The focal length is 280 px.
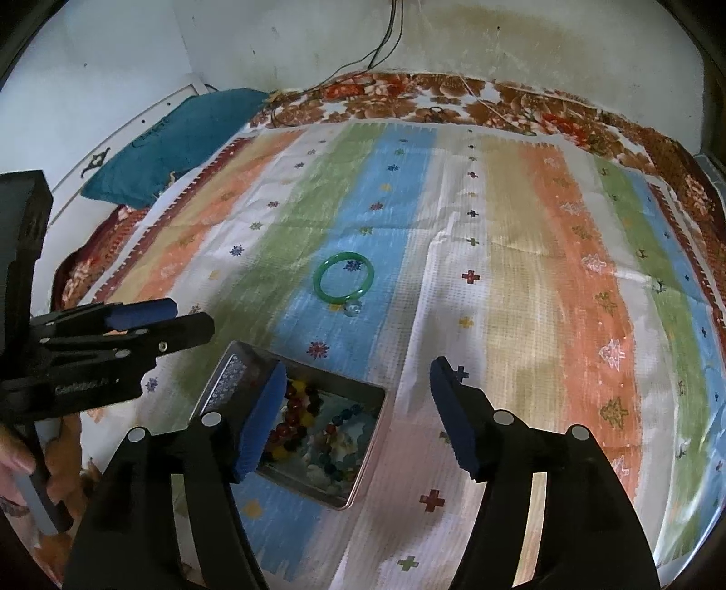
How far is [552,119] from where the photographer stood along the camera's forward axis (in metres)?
0.51

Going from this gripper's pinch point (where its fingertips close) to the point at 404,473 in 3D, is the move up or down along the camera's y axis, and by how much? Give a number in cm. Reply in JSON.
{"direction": "down", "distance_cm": 10.7}

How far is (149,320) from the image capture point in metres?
0.16

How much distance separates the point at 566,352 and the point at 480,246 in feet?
0.54

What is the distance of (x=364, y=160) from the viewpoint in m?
0.49

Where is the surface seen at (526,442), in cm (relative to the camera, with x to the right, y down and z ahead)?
(4.9, 4.4, 6.5)

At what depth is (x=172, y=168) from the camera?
58.6cm

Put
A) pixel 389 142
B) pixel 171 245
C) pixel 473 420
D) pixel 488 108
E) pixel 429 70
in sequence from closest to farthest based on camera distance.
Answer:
1. pixel 473 420
2. pixel 171 245
3. pixel 389 142
4. pixel 488 108
5. pixel 429 70

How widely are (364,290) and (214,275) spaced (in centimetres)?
22.1

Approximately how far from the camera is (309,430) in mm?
229

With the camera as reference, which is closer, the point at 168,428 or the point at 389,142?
the point at 168,428

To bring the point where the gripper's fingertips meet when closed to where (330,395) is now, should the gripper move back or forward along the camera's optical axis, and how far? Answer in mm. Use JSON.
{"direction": "forward", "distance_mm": 115}

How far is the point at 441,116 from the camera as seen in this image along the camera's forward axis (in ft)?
1.94

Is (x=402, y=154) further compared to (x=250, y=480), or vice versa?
(x=402, y=154)

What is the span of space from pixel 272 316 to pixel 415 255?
0.606ft

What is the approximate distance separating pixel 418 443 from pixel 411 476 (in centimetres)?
3.0

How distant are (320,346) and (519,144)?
59.6cm

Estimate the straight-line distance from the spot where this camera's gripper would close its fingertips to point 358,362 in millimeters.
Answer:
140

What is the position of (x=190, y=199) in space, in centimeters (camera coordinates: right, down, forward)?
(-40.7, -23.2, 54.2)

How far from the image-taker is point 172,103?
73.8 centimetres

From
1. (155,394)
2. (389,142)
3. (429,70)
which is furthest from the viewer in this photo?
(429,70)

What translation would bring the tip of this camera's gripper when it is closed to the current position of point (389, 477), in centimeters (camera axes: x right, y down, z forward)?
(2.1, 11.1, 6.4)

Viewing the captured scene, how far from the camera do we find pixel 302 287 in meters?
0.33

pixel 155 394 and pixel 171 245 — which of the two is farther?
pixel 171 245

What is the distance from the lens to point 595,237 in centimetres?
31.2

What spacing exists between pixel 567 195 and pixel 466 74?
57.4cm

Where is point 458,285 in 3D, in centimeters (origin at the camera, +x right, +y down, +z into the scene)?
(10.6, -1.3, 29.6)
